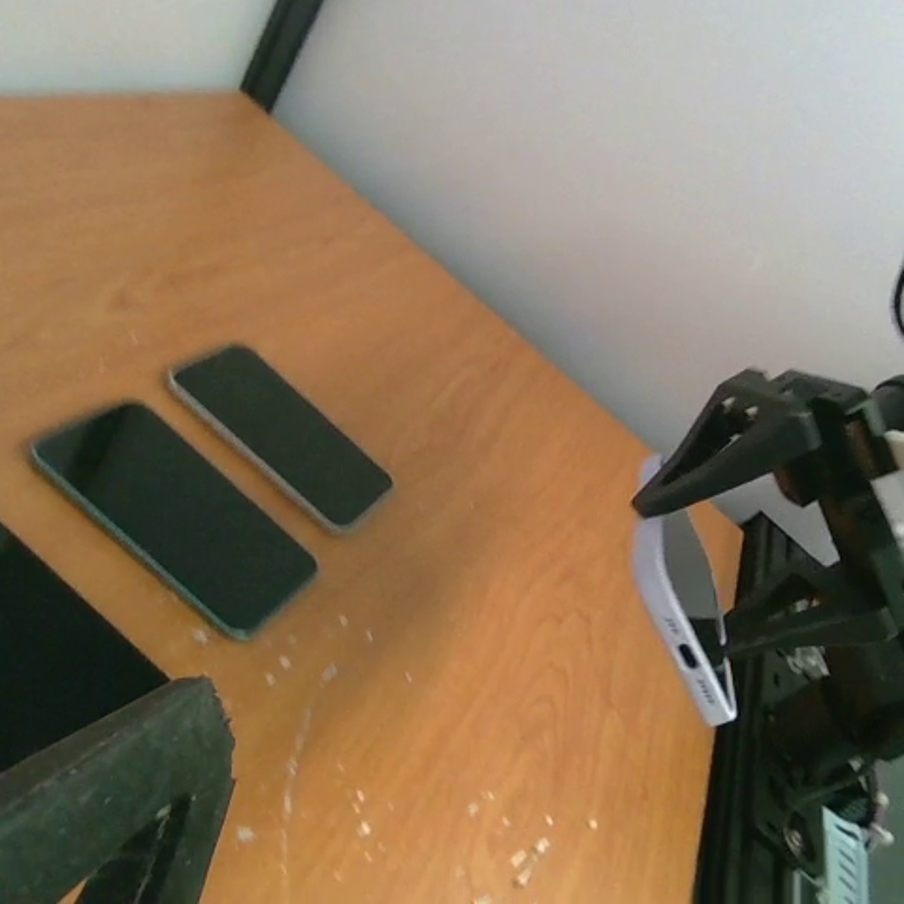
**Whats the length of the phone at pixel column 121, row 462
1. 260 millimetres
2. 145 millimetres**
2

